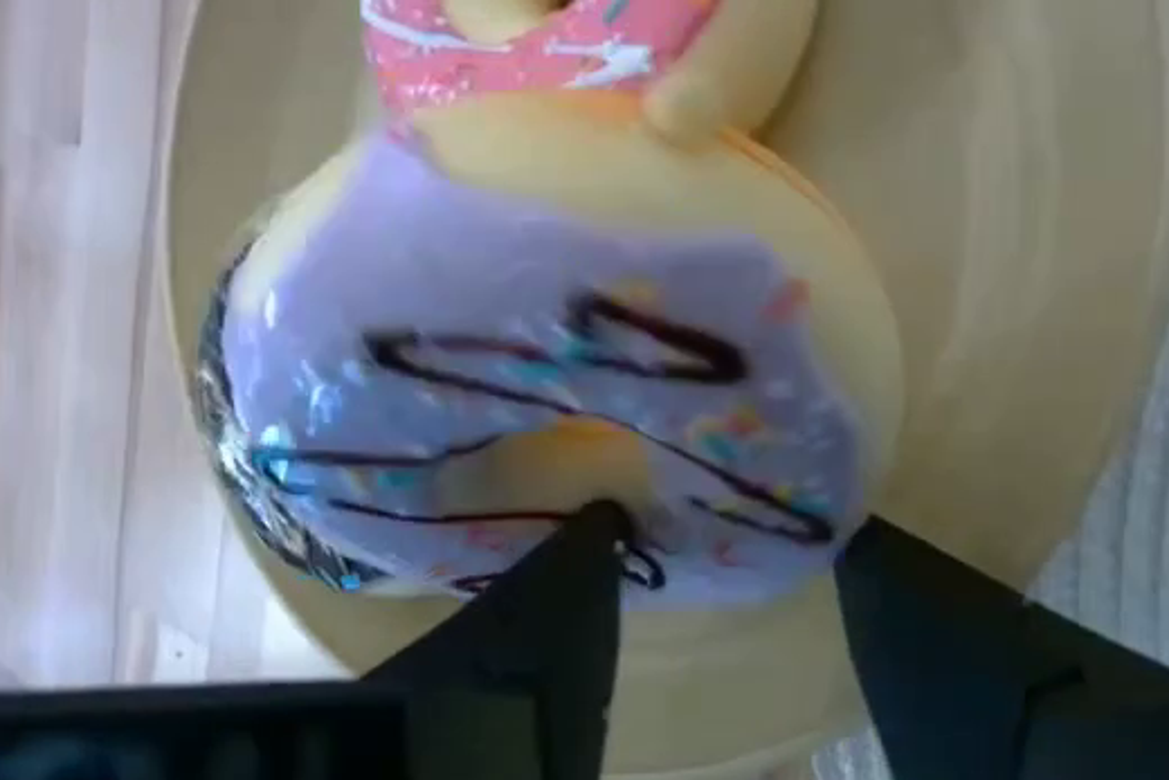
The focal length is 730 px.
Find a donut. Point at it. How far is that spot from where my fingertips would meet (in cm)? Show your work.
Where the fingertips would meet: at (739, 538), depth ≈ 11.0 cm
Donut: at (452, 48), depth ≈ 11.8 cm
Ahead = object depth - fingertip depth = 11.8 - 11.0 = 0.8 cm
Right of the fingertips ≈ -4.6 cm
Down from the fingertips ≈ -7.8 cm
Distance = √(ahead² + right² + down²) = √(0.8² + (-4.6)² + (-7.8)²) = 9.1 cm
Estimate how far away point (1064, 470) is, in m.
0.093
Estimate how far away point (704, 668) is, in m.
0.121
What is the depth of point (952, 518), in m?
0.105
